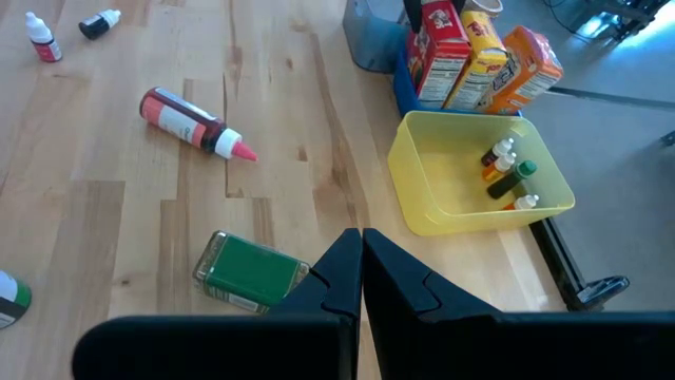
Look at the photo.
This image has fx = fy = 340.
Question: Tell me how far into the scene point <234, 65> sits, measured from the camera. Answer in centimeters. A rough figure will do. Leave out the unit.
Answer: 42

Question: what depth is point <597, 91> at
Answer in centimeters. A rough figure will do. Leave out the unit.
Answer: 198

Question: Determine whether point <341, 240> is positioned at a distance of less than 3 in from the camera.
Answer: No.

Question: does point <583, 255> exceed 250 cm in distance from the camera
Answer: No.

